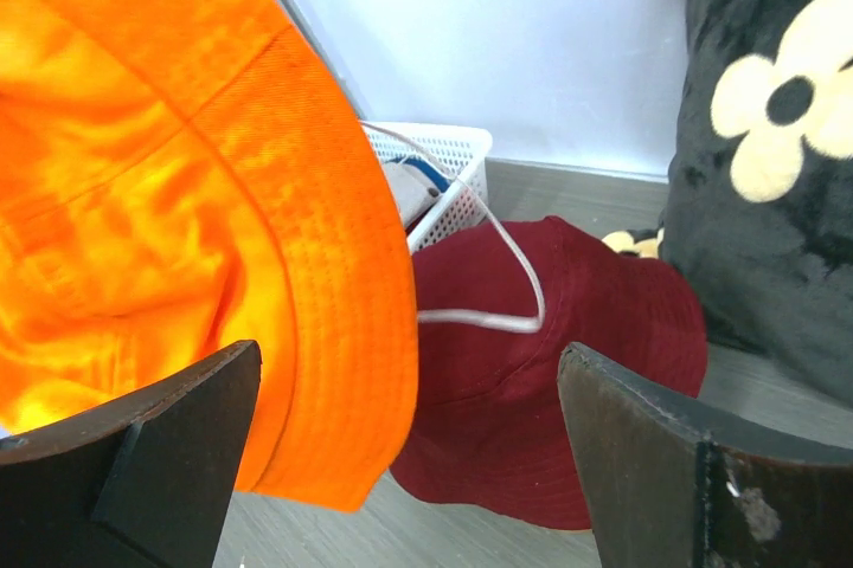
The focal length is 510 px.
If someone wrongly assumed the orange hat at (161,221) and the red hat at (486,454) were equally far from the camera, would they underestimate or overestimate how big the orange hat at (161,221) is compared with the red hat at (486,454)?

overestimate

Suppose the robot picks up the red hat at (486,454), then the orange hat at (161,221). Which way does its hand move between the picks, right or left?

left

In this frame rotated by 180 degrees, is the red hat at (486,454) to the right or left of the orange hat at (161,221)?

left

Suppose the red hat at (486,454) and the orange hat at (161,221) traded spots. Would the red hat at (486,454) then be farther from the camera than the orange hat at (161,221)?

no

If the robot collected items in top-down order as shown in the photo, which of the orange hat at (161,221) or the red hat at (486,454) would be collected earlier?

the orange hat

